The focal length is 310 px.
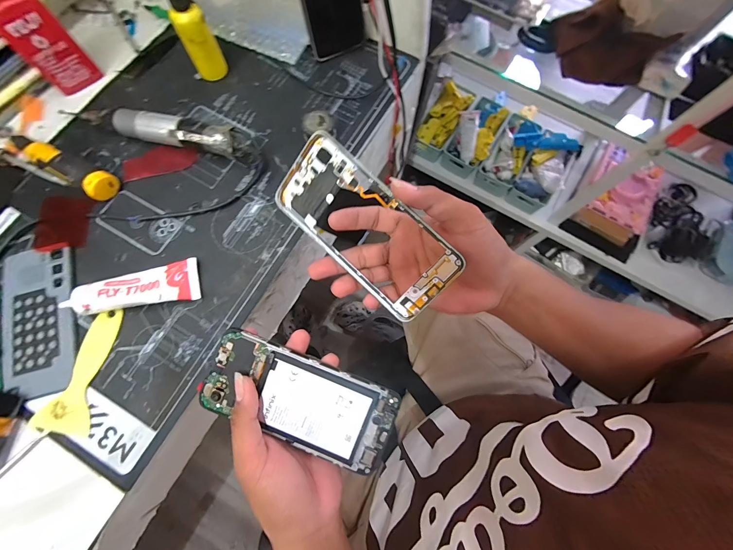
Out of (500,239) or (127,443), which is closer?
(500,239)

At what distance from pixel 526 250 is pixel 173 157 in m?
1.071

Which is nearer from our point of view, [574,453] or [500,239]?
[574,453]

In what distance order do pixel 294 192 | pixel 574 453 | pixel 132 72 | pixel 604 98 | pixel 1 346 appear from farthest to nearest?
pixel 604 98, pixel 132 72, pixel 1 346, pixel 294 192, pixel 574 453

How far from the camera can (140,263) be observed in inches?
13.63

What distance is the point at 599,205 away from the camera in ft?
2.829

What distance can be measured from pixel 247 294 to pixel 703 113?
29.47 inches

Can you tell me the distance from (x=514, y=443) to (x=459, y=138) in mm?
836

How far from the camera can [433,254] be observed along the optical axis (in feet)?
0.922

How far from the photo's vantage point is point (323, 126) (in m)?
0.373

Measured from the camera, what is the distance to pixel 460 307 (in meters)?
0.285

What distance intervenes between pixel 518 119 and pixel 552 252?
46.0cm

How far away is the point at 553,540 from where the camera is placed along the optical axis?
0.576 ft

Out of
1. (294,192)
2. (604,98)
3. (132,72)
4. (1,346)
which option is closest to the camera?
(294,192)

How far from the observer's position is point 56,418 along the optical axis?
30.1cm

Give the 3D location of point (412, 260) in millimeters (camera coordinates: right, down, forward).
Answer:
(42, -14, 289)

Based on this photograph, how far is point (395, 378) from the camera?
0.568m

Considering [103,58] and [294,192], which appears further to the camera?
[103,58]

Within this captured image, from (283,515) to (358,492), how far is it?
9.72 inches

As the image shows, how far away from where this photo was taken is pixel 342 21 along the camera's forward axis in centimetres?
44.8

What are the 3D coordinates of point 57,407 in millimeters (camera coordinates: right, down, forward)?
(-300, 129, 303)

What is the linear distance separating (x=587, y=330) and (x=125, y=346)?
0.457 metres

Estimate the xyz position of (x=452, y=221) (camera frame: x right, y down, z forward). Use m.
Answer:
(0.068, -0.042, 0.247)
